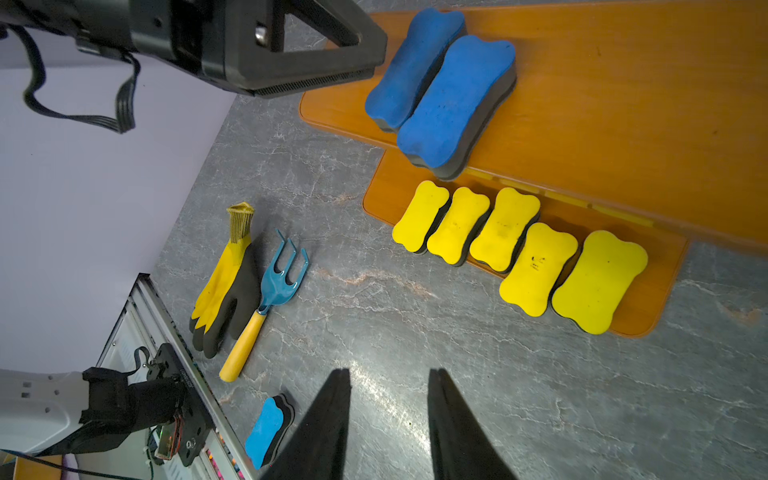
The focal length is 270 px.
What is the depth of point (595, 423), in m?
0.210
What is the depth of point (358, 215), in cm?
36.1
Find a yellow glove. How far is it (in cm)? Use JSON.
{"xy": [230, 295], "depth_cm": 39.8}
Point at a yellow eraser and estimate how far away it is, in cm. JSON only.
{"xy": [612, 261], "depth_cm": 20.5}
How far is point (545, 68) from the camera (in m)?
0.145
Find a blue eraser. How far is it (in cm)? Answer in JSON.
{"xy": [473, 82], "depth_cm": 14.0}
